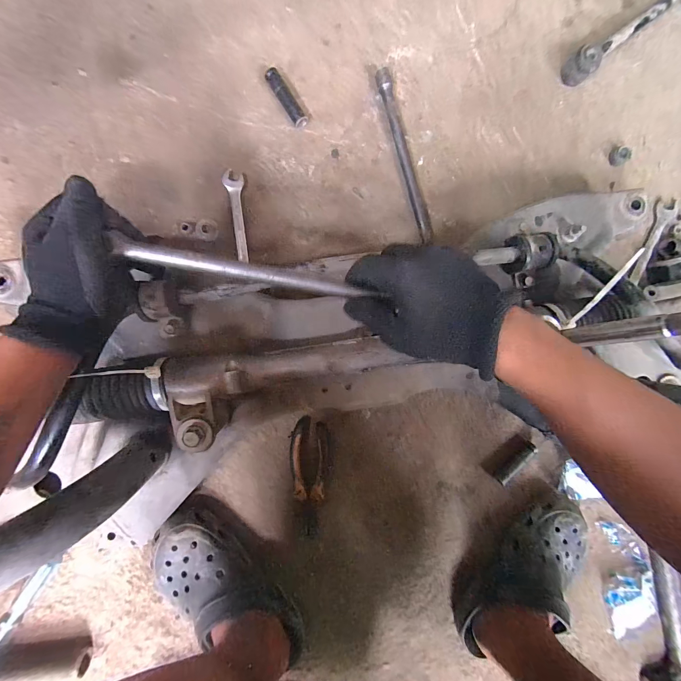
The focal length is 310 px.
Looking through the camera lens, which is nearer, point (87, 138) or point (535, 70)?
point (87, 138)

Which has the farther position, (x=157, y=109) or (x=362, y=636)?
(x=362, y=636)

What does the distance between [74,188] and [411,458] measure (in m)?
0.50

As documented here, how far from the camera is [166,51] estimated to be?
0.42 m

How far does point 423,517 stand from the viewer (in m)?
0.49

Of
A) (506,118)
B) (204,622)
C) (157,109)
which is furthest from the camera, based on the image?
(506,118)

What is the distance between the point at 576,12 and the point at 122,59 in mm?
641

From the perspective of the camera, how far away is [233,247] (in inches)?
17.25

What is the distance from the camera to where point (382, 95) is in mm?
438

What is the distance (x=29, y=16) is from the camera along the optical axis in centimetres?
39.9

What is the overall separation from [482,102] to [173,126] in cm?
44.1

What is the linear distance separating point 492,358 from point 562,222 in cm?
30.3

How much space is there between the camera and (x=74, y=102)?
16.19 inches

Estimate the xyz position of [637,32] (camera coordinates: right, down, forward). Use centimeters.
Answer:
(43.4, -45.1, 46.1)

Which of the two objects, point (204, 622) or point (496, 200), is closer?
point (204, 622)

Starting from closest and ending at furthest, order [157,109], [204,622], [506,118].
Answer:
1. [204,622]
2. [157,109]
3. [506,118]

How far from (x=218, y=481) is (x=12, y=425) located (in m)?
0.29

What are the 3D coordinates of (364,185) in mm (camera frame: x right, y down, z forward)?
(35, -224, 456)

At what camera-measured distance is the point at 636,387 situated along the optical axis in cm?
20.6

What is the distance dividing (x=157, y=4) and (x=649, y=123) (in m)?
0.73

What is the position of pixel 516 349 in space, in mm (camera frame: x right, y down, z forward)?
(117, 6, 210)

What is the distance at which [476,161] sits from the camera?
1.532 feet

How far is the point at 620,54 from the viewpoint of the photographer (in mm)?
470
